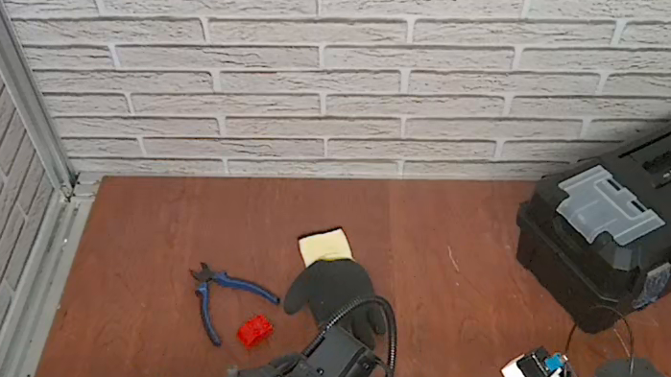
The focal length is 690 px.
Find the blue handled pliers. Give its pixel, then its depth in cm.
(205, 278), 107.5 cm
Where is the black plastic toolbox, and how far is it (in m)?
(611, 232), 0.927 m
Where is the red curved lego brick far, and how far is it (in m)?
(257, 329), 1.018 m
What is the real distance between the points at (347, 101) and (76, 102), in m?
0.446
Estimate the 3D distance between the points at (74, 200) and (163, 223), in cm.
19.2
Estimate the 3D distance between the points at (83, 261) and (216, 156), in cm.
28.9
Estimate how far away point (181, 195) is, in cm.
121.0
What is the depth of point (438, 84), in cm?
112.4
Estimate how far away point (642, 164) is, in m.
1.017
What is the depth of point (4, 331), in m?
1.082
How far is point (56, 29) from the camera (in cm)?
104.6
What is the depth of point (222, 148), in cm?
122.4
